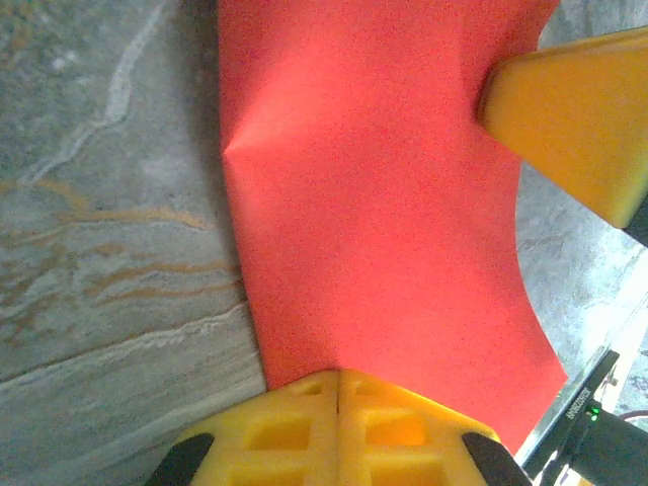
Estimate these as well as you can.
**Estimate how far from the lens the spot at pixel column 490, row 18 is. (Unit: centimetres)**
8.6cm.

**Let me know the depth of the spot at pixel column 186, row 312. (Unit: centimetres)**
6.1cm.

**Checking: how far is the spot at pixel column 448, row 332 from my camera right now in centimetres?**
12.0cm.

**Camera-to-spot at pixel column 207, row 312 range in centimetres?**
6.4cm.

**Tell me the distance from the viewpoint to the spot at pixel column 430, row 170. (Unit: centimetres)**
9.0cm.

